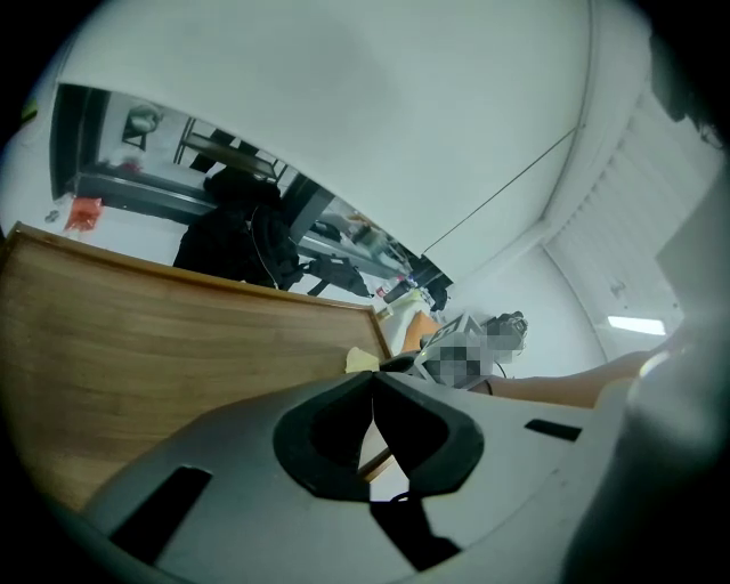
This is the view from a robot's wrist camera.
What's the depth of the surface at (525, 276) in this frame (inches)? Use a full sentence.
Measured from the camera, the surface at (525, 276) is 88.9 in away.
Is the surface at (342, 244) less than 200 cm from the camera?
yes
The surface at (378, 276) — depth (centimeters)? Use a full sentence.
Relative to the camera, the surface at (378, 276) sits at a depth of 137.2 cm.
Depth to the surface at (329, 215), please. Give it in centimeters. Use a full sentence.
Relative to the camera, the surface at (329, 215) sits at a depth of 120.5 cm.
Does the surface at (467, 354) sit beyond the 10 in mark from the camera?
no
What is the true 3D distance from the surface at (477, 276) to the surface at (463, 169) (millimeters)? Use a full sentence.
The distance separating the surface at (477, 276) and the surface at (463, 169) is roughly 2201 mm.
